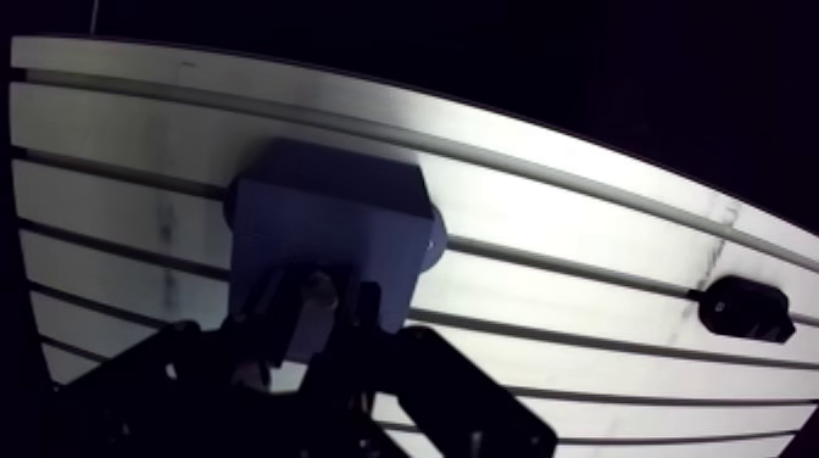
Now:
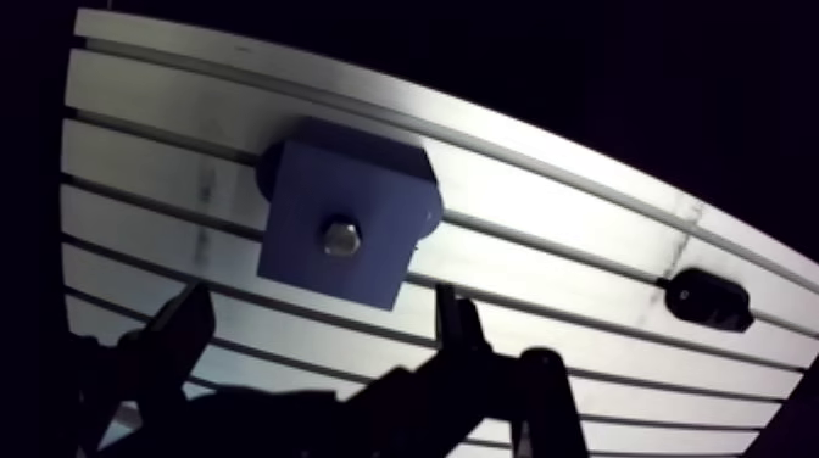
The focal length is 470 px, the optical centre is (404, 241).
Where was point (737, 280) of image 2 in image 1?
[777, 284]
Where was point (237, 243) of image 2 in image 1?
[205, 284]
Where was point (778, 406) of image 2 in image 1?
[813, 407]
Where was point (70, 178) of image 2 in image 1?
[27, 223]
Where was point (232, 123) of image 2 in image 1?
[185, 152]
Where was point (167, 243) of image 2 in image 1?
[134, 288]
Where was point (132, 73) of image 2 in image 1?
[73, 104]
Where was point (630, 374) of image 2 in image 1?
[661, 393]
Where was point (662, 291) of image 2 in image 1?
[695, 304]
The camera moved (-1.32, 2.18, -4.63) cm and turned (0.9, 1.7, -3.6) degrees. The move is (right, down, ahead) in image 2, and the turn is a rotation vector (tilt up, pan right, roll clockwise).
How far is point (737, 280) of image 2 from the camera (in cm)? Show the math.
Same point in image 1: (777, 284)
Lens distortion: too large to triangulate
Depth by eye ≈ 33.8 cm
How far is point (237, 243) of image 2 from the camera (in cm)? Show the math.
Same point in image 1: (205, 284)
Lens distortion: too large to triangulate
Depth by eye ≈ 30.3 cm
